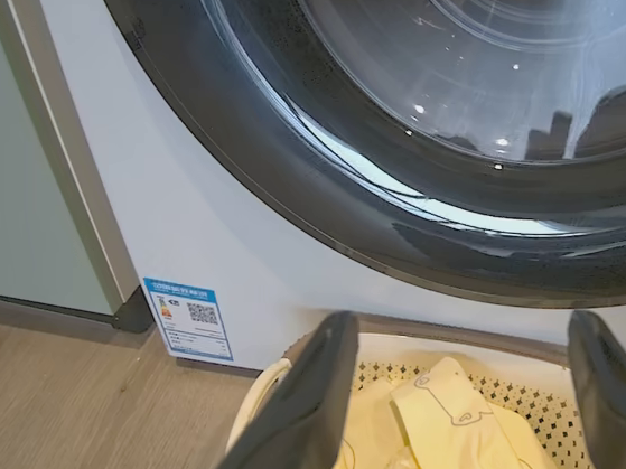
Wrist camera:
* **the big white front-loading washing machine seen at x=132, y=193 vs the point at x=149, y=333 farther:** point at x=149, y=333
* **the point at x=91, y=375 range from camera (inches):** 26.3
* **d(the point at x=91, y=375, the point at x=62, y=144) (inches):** 11.9
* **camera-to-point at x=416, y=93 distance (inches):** 13.5
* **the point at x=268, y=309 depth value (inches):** 20.6
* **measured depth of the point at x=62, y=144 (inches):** 18.4
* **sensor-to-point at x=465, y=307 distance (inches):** 17.5
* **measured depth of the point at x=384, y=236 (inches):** 14.7
